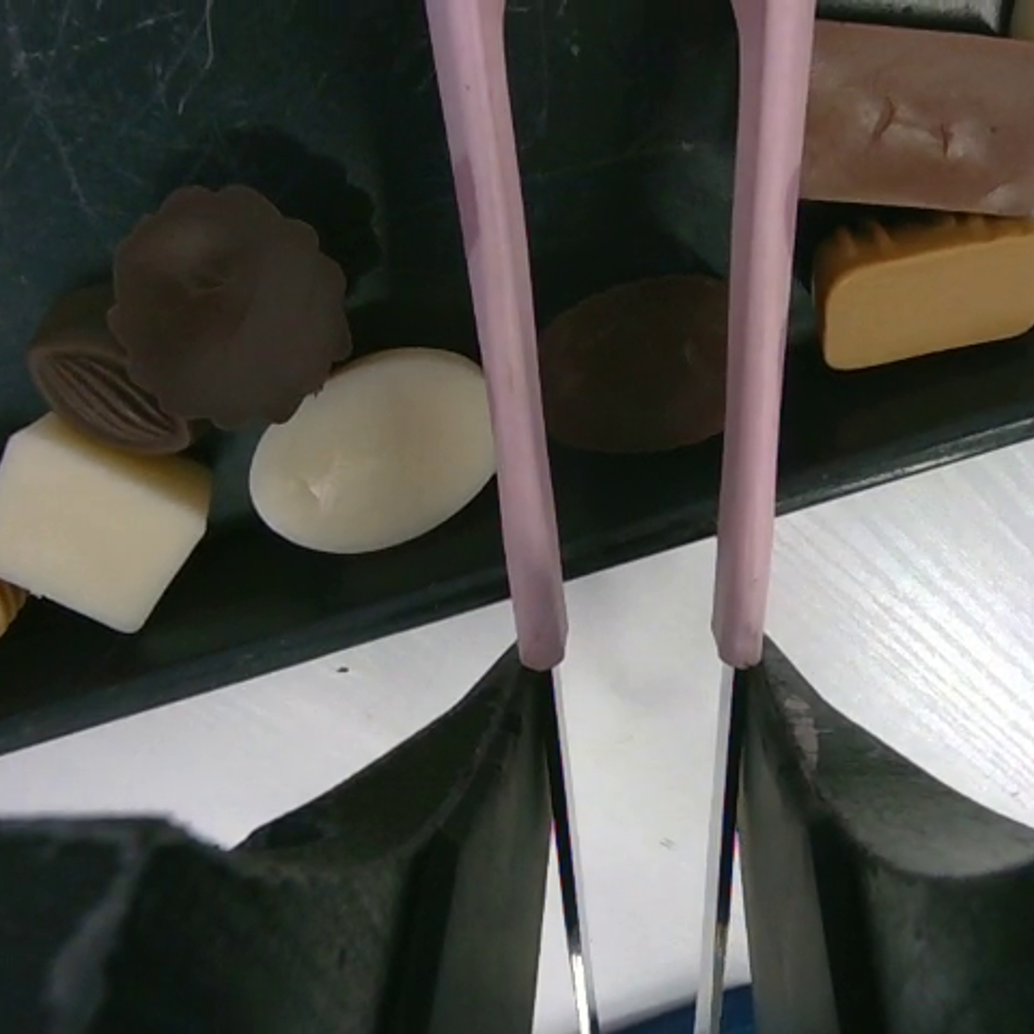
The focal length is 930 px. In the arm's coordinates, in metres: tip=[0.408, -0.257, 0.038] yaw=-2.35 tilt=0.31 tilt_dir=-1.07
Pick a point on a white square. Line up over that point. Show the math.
White square: pixel (87, 528)
Going straight down, the gripper lands at: (632, 547)
Error right in the picture: about -0.080 m
Error up in the picture: about 0.023 m
Picture right, in the arm's axes = (cos(yaw), sin(yaw)) = (cos(-2.35), sin(-2.35)) = (-0.703, -0.711)
Picture up, in the arm's axes = (-sin(yaw), cos(yaw)) = (0.711, -0.703)
Move = error right * picture right + error up * picture up = -0.080 * (-0.703, -0.711) + 0.023 * (0.711, -0.703) = (0.073, 0.041) m
Target = tip + move = (0.408, -0.257) + (0.073, 0.041) = (0.481, -0.216) m
Length of the move = sqrt(0.073^2 + 0.041^2) = 0.084 m
Already lined up (within 0.02 m)? 0.084 >= 0.02, so no
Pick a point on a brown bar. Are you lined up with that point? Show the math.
Brown bar: pixel (929, 102)
Going straight down, the gripper lands at: (632, 547)
Error right in the picture: about 0.037 m
Error up in the picture: about 0.078 m
Picture right, in the arm's axes = (cos(yaw), sin(yaw)) = (cos(-2.35), sin(-2.35)) = (-0.703, -0.711)
Picture up, in the arm's axes = (-sin(yaw), cos(yaw)) = (0.711, -0.703)
Move = error right * picture right + error up * picture up = 0.037 * (-0.703, -0.711) + 0.078 * (0.711, -0.703) = (0.029, -0.081) m
Target = tip + move = (0.408, -0.257) + (0.029, -0.081) = (0.437, -0.338) m
Length of the move = sqrt(0.029^2 + (-0.081)^2) = 0.086 m
Lined up (within 0.02 m)? 0.086 >= 0.02, so no
